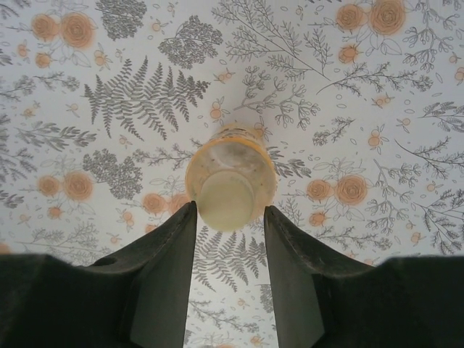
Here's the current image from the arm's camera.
**width of the pale yellowish cap near (226, 199)? I need it in mm. Leave out the unit.**
30

**What's the depth of the bottle near (230, 183) in this frame? I need it in mm. Leave out the unit.**
154

**Measure the pale yellowish cap near (226, 199) to the bottle near (230, 183), straight line. I need it in mm. Leave out the unit.**
9

